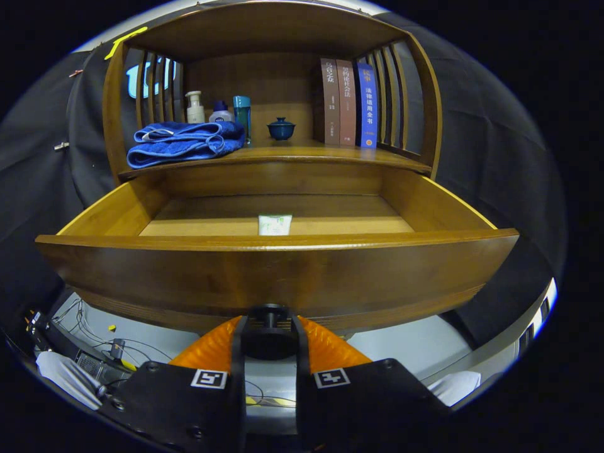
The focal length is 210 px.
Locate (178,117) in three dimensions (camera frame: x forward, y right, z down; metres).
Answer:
(0.422, -0.327, -0.359)

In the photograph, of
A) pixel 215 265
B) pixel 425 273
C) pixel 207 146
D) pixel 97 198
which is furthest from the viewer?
pixel 97 198

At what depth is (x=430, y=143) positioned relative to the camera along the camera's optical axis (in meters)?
0.280

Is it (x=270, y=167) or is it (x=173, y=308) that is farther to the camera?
(x=270, y=167)

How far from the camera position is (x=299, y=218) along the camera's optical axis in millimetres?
348

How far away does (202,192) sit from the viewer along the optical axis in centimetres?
40.8

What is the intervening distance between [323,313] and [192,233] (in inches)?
10.01

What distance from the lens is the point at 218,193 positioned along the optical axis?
415 millimetres

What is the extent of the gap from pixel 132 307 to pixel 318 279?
6.69 inches

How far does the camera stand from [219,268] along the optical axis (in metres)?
0.113

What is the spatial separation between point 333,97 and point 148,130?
0.388 m

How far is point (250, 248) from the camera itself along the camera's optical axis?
0.110 metres

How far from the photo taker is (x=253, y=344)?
10.5 cm

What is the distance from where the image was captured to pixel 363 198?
437 millimetres

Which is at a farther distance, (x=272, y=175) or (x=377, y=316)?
(x=272, y=175)

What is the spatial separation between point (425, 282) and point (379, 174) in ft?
1.118

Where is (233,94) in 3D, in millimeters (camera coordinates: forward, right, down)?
(465, -182, -457)

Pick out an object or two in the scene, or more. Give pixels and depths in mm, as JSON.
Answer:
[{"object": "countertop", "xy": [292, 153], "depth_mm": 293}, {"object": "teal bottle", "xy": [242, 110], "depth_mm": 392}, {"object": "pump bottle", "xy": [195, 108], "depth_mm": 374}, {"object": "small pale packet", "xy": [274, 224], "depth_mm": 314}, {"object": "little blue lidded cup", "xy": [281, 128], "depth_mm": 447}, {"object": "folded blue towel", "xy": [185, 143], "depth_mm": 249}]
